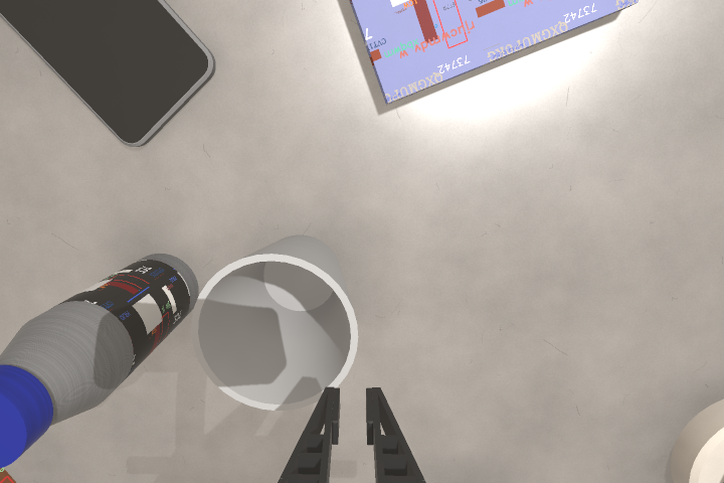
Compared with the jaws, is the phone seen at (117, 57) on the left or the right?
left

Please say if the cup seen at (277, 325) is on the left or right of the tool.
left

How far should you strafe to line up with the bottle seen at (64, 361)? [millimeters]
left 104 millimeters

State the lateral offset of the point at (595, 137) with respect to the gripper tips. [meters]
right 0.13 meters

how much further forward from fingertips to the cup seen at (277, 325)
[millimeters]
89 millimeters

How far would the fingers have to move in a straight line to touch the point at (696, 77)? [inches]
10 inches

